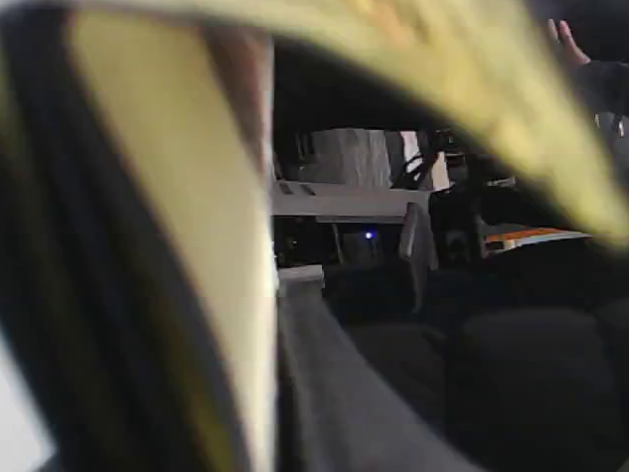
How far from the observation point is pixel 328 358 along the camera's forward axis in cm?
9.9

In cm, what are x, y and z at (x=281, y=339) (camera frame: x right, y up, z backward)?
(-0.4, -1.1, -10.1)

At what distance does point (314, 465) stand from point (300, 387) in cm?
1.5

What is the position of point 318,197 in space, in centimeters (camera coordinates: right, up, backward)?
(1.2, 11.0, -256.6)

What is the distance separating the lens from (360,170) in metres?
3.489

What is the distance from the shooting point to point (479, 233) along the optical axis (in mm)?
2274

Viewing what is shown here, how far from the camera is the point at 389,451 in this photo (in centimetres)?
8.0

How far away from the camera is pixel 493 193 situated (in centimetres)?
221.5

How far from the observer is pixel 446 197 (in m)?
2.353

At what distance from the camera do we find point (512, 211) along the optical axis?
85.72 inches

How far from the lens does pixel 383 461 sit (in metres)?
0.078

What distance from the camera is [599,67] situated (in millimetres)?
1773

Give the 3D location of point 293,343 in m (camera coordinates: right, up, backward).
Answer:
(-0.002, -0.012, -0.102)
